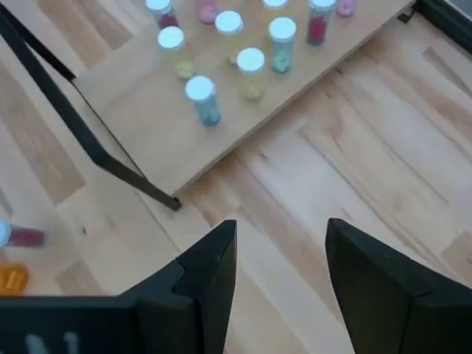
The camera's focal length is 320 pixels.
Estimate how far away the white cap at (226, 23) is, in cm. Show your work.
Actual size ≈ 2.8 cm
Endpoints: (214, 23), (242, 23)
Size in the image = 242 - 214 = 28 px
Distance from the camera = focal length × actual size / size in the image = 320 × 2.8 / 28 = 32.0 cm
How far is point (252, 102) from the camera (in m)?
0.37
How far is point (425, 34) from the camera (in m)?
0.43
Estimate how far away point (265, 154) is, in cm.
39.6
